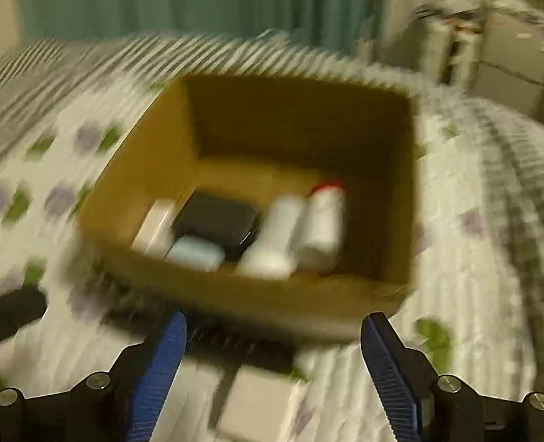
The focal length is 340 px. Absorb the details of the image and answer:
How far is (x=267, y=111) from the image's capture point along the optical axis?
12.00 inches

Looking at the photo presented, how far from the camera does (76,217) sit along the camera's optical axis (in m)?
0.20

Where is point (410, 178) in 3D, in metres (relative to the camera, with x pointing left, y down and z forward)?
(-0.094, -0.029, 0.214)

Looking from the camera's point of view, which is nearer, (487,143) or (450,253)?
(450,253)

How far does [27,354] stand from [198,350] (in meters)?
0.15

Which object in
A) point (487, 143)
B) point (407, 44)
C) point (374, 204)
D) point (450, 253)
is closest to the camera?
point (450, 253)

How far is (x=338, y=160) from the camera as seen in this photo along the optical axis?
332 mm

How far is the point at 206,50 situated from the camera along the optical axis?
1.752 ft

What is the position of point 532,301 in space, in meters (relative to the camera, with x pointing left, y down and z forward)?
(-0.218, 0.066, 0.212)

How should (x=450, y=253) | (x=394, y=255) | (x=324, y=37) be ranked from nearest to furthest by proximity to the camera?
(x=394, y=255) → (x=450, y=253) → (x=324, y=37)

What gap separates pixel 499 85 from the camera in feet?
4.36

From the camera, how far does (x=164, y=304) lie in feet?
0.87

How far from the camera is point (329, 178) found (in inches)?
13.19

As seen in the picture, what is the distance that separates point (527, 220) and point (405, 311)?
16.1cm

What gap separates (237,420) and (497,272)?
9.52 inches

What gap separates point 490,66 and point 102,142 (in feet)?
5.66

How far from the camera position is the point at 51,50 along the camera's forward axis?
0.64 meters

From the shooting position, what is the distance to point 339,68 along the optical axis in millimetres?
490

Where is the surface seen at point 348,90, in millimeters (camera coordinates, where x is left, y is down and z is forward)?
(-65, -111, 265)

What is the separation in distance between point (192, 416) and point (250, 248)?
0.446 ft

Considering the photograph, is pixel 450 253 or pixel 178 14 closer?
pixel 450 253

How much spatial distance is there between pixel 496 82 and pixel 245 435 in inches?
72.10

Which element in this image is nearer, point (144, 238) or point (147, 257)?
point (147, 257)
